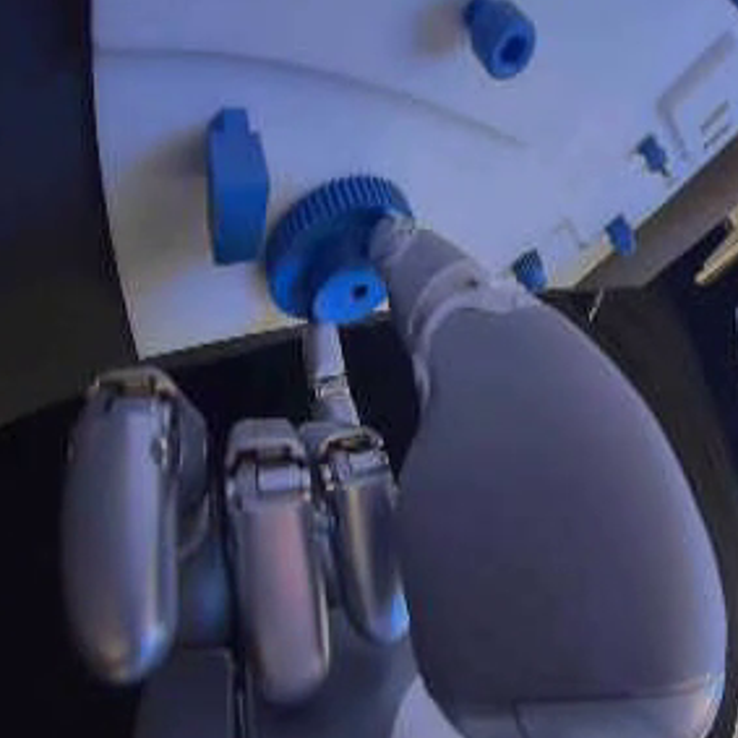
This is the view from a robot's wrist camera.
(1) dist the small blue cylinder to the gear?
Solution: 7.8 cm
(2) Which is closer to the camera if you compare the gear and the small blue cylinder?
Solution: The small blue cylinder
(3) Guess the length of the blue block.
Solution: 3.0 cm
